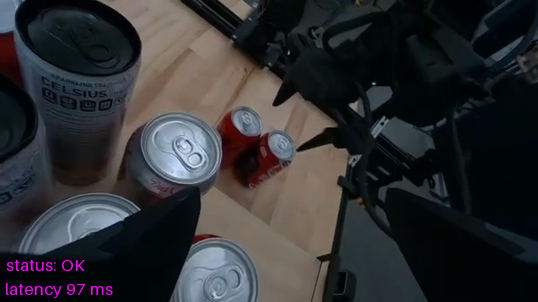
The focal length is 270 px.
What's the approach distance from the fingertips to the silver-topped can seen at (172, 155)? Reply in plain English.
The gripper's remaining advance to be level with the silver-topped can seen at (172, 155) is 0.067 meters.

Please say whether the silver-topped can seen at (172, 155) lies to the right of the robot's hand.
No.

